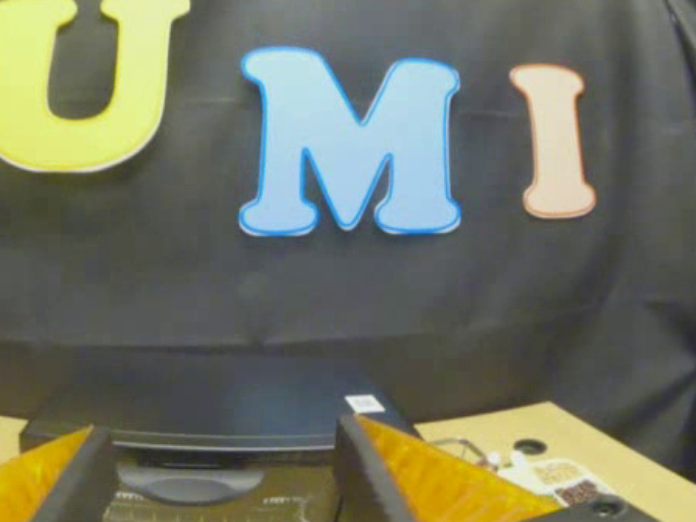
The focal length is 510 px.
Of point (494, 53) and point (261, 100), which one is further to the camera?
point (494, 53)

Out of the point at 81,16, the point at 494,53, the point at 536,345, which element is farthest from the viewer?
the point at 536,345

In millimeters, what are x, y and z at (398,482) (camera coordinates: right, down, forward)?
(15, 59, 108)

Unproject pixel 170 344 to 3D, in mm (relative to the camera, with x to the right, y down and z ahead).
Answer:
(-206, 117, 558)

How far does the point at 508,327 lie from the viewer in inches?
27.37

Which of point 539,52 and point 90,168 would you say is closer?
point 90,168

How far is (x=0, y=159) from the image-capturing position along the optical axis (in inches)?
18.20

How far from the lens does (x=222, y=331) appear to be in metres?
0.574

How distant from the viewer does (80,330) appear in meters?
0.524

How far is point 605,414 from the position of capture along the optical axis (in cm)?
81.4

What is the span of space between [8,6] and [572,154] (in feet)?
2.617

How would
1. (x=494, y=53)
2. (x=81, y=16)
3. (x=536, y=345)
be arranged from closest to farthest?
(x=81, y=16) → (x=494, y=53) → (x=536, y=345)

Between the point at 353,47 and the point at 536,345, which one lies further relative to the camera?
the point at 536,345

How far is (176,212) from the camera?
534 mm

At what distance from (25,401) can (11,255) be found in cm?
22.4

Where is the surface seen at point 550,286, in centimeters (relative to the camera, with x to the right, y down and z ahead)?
(31.1, 4.9, 71.1)

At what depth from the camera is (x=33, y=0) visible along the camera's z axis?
0.429 meters

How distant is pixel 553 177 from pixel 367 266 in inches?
12.27

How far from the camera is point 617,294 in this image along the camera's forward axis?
76.6 cm

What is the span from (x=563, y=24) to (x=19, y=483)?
85.7 centimetres

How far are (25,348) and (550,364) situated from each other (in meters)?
0.758

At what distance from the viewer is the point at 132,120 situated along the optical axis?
495 mm

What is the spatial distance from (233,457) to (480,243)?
0.468 m
